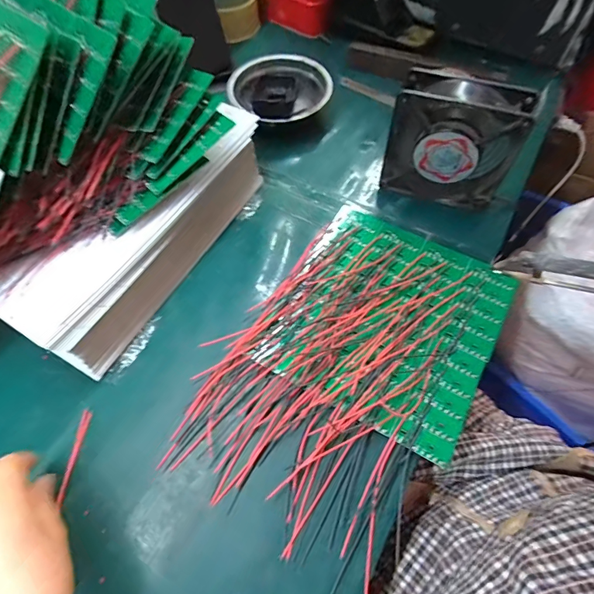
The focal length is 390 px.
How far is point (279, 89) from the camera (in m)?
0.48
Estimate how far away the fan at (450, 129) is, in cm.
40.1
